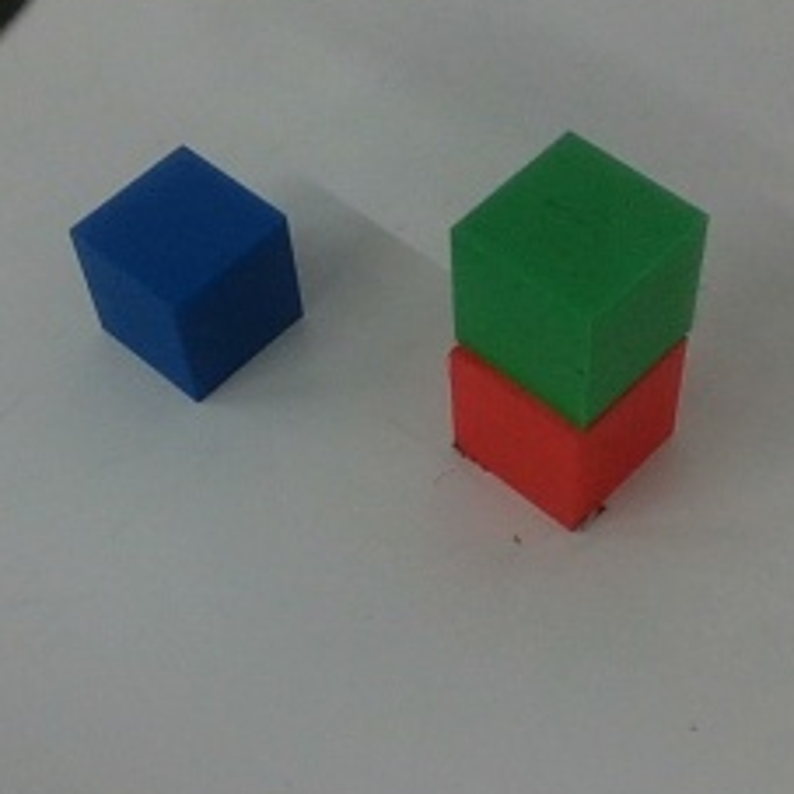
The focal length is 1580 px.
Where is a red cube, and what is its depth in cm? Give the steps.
Location: (564, 463)
Edges: (457, 439), (670, 432)
Apparent span = √((670 − 457)² + (439 − 432)²) = 213 px
Real span ≈ 6.5 cm
Distance from the camera = focal length × real span / apparent span = 1580 × 6.5 / 213 = 48.2 cm
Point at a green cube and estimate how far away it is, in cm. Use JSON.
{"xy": [578, 246], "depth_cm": 41.0}
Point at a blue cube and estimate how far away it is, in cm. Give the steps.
Location: (183, 246)
Edges: (123, 189), (259, 349)
Apparent span = √((259 − 123)² + (349 − 189)²) = 210 px
Real span ≈ 6.7 cm
Distance from the camera = focal length × real span / apparent span = 1580 × 6.7 / 210 = 50.4 cm
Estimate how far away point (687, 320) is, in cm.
44.4
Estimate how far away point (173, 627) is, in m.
0.472
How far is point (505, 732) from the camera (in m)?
0.446
